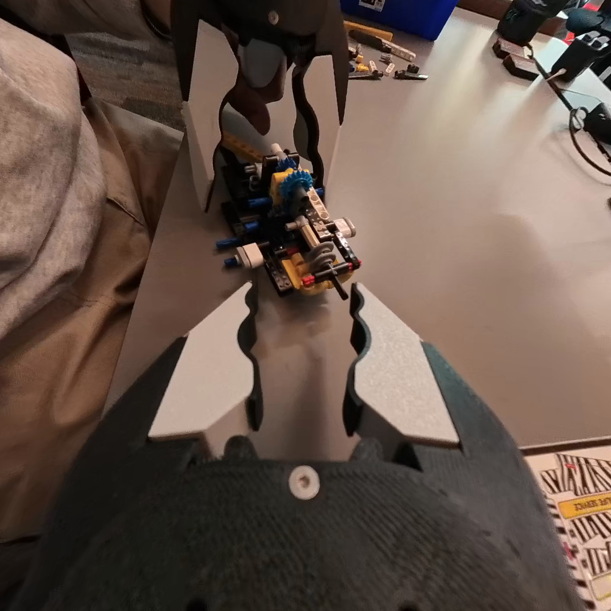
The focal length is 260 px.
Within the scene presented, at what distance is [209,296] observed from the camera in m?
0.175

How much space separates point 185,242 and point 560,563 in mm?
216

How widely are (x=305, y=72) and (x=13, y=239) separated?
0.196 meters

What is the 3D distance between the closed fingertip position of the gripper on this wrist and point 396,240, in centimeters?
12.3

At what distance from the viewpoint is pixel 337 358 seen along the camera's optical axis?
17.4cm

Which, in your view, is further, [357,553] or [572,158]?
[572,158]

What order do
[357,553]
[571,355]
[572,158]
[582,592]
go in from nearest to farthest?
[357,553] → [582,592] → [571,355] → [572,158]

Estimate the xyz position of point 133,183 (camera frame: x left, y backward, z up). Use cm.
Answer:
(16.3, -24.2, 11.5)

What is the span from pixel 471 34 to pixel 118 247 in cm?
75.6

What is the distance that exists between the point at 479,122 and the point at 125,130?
445 mm

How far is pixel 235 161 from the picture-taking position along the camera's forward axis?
21.1 cm

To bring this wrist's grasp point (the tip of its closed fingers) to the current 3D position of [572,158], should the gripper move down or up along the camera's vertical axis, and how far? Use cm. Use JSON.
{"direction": "up", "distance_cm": 19.6}

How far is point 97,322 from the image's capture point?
0.174 meters

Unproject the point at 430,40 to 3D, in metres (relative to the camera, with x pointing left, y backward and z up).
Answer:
(-0.222, -0.454, 0.469)

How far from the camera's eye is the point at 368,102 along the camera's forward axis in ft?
1.067

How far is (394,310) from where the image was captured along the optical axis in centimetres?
20.0

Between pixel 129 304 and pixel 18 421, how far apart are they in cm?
9.1

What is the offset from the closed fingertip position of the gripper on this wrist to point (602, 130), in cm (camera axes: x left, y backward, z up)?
(-48.3, -26.4, 27.0)

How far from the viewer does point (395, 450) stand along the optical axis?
2.58 inches

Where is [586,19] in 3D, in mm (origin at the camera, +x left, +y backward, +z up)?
(-2073, -1890, 2106)

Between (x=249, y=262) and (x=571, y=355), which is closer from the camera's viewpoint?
(x=249, y=262)

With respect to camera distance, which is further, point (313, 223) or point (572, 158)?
point (572, 158)

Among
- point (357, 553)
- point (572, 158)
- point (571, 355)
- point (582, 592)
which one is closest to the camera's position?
point (357, 553)

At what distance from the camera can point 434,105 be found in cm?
35.5

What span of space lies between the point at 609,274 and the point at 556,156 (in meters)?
0.202

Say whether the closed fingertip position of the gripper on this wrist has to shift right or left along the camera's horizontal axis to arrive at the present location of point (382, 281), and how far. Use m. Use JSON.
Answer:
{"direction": "right", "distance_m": 0.063}

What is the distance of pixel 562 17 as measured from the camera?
0.605 m
